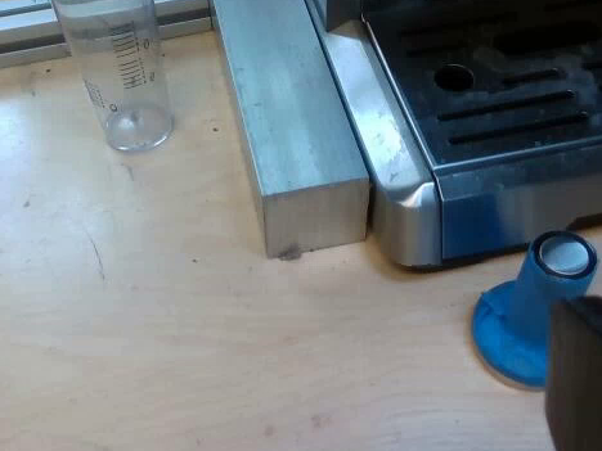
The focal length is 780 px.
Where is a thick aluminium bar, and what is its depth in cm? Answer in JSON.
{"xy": [275, 81], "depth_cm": 40.4}
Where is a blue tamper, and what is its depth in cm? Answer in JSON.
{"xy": [535, 306], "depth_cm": 31.6}
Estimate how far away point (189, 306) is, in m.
0.383
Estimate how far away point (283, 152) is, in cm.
37.3
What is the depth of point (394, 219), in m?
0.356
